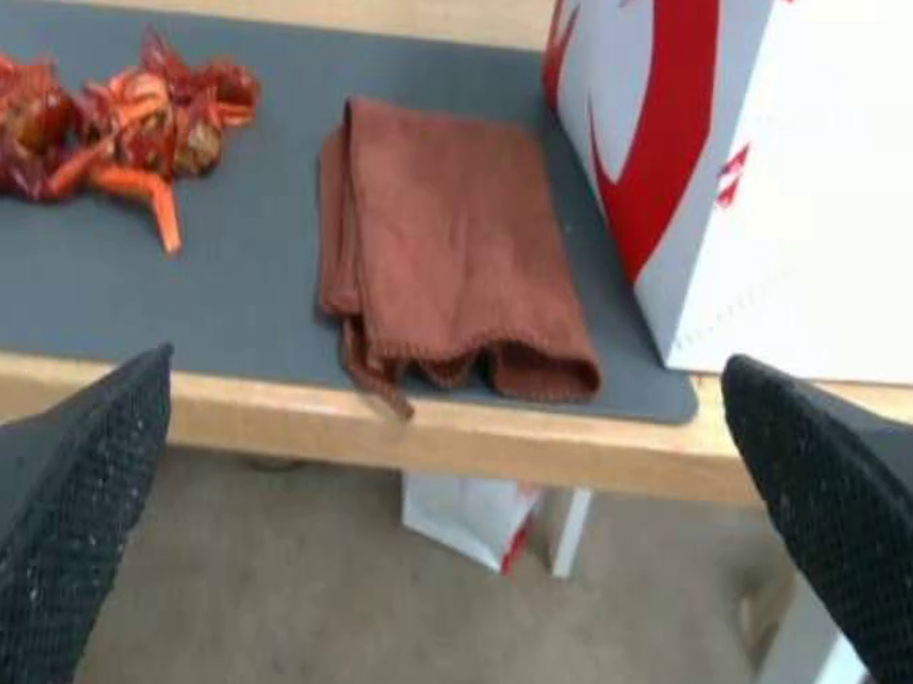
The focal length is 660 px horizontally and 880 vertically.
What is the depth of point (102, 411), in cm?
9.7
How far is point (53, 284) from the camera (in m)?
0.32
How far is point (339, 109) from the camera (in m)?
0.48
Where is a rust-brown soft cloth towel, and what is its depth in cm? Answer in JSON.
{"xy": [442, 267], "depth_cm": 32.7}
